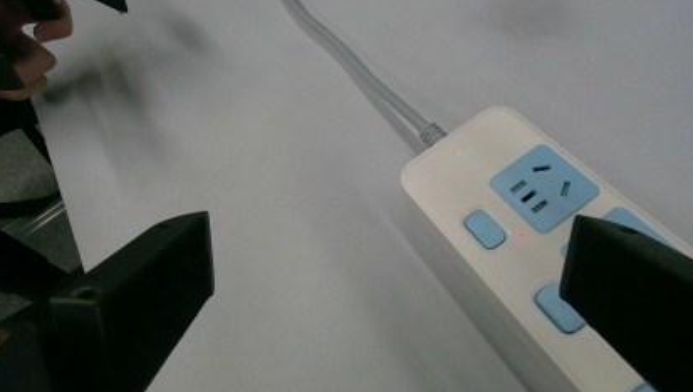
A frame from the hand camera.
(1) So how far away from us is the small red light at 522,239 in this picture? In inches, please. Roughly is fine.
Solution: 6 in
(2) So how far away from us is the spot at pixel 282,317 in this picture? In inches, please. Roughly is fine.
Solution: 8 in
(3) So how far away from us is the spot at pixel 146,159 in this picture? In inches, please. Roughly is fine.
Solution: 11 in
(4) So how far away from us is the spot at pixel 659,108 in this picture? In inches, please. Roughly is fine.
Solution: 8 in
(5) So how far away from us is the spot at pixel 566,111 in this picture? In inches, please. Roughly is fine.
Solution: 8 in
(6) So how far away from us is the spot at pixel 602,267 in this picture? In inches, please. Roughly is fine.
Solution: 3 in
